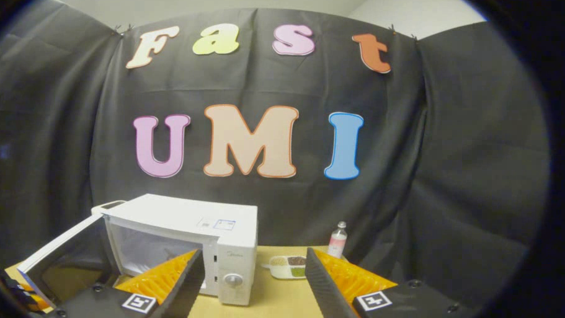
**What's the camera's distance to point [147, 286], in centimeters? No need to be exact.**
Somewhere near 7 cm.

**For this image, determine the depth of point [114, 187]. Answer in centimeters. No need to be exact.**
Around 69 cm.

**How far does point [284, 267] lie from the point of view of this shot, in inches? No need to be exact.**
24 in, roughly.

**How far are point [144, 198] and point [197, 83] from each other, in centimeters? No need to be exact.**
approx 55 cm

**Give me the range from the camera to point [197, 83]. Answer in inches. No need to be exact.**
That's 28 in.

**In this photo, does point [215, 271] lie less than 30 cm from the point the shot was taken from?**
no

